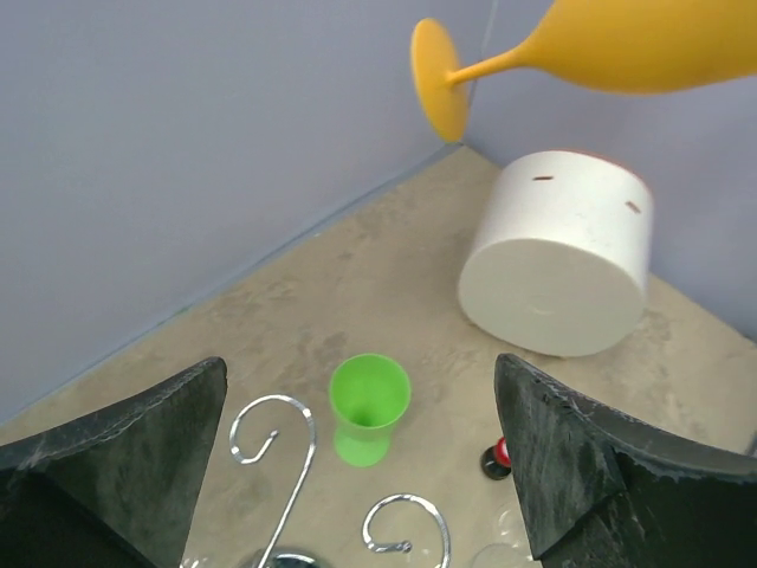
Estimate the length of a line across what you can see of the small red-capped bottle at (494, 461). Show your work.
Actual size ≈ 4.1 cm
Opposite edges: (491, 447), (500, 480)
Size in pixels = √((500 - 491)² + (480 - 447)²) = 34 px
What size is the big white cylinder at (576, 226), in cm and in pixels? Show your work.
Actual size ≈ 28.3 cm
Opposite edges: (530, 349), (602, 158)
Size in pixels = √((602 - 530)² + (349 - 158)²) = 204 px
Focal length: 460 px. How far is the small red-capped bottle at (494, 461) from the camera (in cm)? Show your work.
Distance = focal length × actual size / size in pixels = 460 × 4.1 / 34 = 55.5 cm
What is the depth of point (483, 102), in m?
0.951
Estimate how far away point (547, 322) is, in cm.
62.9
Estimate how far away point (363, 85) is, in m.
0.710
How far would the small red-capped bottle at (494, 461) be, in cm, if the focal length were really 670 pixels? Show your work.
Distance = focal length × actual size / size in pixels = 670 × 4.1 / 34 = 80.8 cm
